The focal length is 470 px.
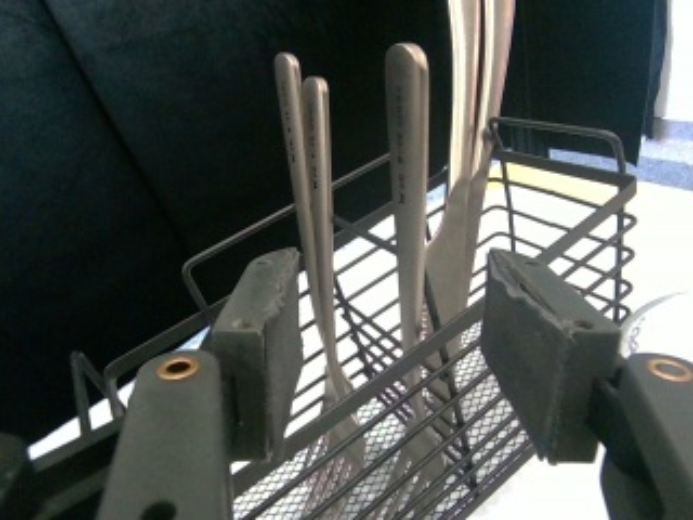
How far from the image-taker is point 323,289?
18.8 centimetres

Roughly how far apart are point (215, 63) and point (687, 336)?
0.997m

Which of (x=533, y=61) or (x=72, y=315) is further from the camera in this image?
(x=533, y=61)

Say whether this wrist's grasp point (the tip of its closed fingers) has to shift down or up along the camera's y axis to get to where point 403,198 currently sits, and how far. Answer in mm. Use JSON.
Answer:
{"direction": "up", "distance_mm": 24}

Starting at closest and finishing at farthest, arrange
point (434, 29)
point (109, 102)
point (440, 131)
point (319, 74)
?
point (109, 102)
point (319, 74)
point (434, 29)
point (440, 131)

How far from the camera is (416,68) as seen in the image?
10.2cm

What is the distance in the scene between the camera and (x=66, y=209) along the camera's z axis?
35.81 inches

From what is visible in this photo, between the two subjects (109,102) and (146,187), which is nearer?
(109,102)

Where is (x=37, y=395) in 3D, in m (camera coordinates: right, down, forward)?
(-0.648, 0.284, 0.985)

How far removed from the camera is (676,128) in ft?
5.243

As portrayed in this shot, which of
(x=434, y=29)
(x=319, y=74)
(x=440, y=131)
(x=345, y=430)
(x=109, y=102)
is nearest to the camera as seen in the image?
(x=345, y=430)

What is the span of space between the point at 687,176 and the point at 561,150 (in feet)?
1.414

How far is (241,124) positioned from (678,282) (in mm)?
925

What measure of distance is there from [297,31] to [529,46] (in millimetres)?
646

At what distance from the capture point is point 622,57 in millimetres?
1125

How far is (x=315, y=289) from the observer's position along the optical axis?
0.627 feet

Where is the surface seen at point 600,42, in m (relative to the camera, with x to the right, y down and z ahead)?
(0.625, -0.535, 1.140)

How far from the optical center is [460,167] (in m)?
0.226

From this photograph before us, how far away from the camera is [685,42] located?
145.5 centimetres

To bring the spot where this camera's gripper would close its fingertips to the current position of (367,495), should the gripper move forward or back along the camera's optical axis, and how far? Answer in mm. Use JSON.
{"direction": "forward", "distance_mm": 104}

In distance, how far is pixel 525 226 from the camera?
394mm

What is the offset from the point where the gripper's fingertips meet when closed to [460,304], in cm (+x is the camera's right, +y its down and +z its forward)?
(4.4, 1.3, 11.1)

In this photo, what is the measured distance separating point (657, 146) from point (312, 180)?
6.092 ft

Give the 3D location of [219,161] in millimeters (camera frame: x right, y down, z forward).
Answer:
(-282, -220, 1050)

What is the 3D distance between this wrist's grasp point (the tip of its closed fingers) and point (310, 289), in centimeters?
8.4

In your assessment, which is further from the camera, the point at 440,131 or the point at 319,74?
the point at 440,131

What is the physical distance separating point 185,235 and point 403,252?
101.9 centimetres
